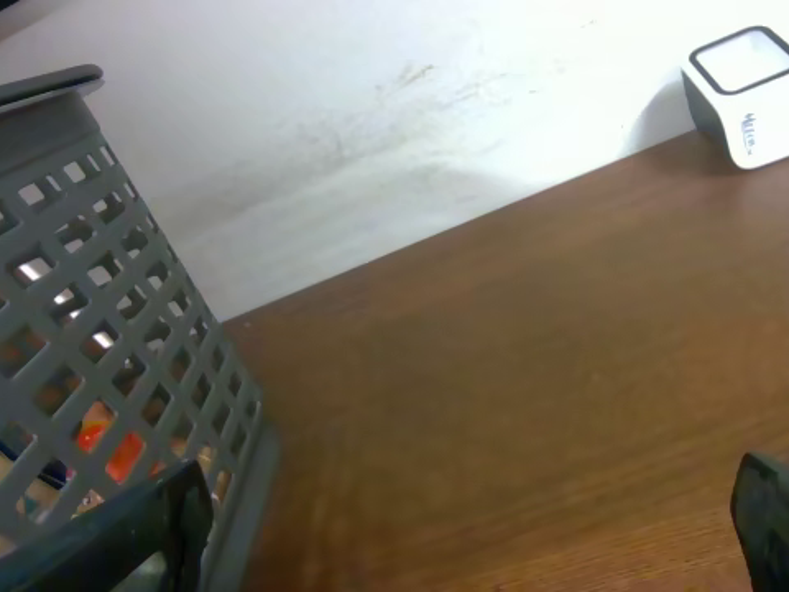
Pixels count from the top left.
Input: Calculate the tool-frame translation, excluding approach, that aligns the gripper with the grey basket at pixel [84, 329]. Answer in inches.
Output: 8.3 in to the left, 2.7 in down
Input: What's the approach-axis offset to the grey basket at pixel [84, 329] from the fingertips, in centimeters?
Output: around 17.7 cm
